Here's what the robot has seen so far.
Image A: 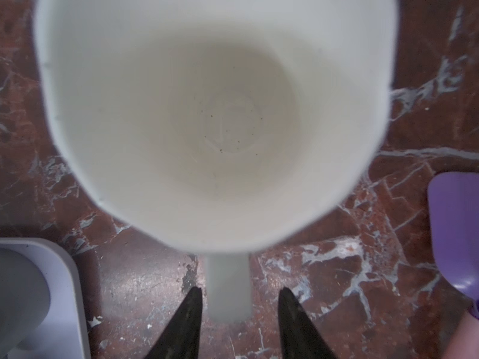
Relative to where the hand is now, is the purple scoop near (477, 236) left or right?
right

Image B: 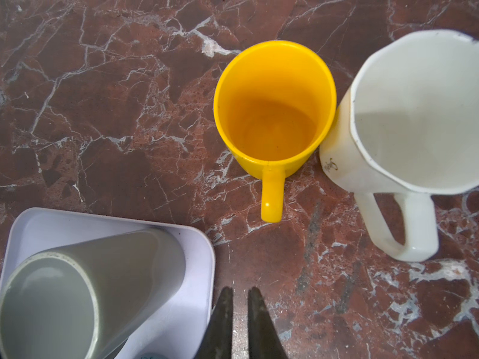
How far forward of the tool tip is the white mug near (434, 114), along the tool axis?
around 0.081 metres

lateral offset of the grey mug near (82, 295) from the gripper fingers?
left 0.091 metres

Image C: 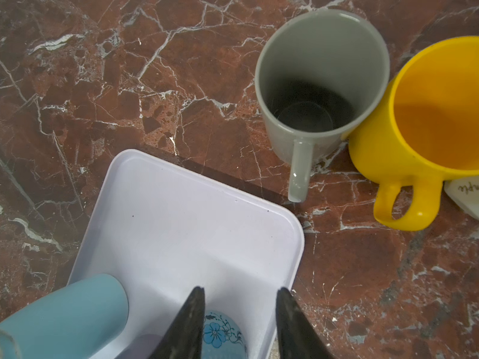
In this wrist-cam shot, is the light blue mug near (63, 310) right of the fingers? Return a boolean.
false

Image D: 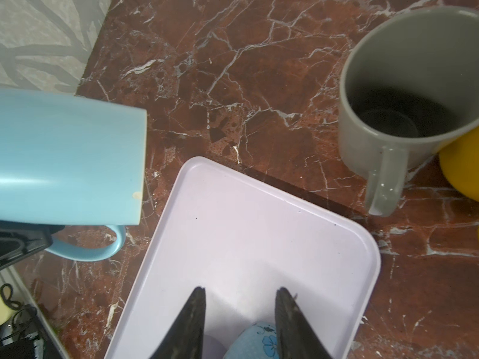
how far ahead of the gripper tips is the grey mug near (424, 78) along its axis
around 0.113 metres

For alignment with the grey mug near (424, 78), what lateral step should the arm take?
right 0.150 metres

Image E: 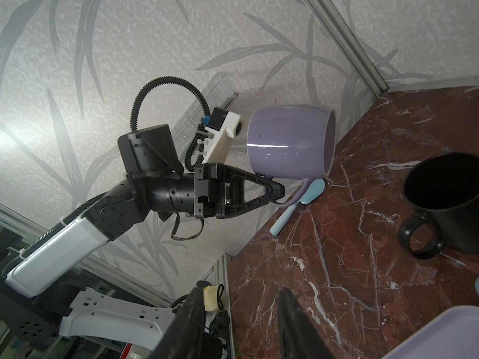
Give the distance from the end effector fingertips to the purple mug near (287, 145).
around 0.170 metres

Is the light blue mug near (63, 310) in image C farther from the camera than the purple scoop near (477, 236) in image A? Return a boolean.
true

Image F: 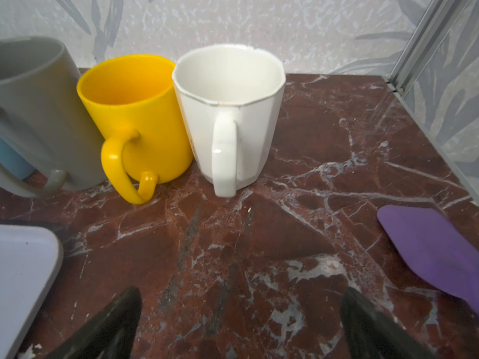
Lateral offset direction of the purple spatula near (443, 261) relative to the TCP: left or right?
right

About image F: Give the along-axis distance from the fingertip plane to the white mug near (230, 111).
around 0.072 metres

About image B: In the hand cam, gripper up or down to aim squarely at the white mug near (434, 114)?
up

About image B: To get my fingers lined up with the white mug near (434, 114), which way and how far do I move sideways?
right 0.138 metres

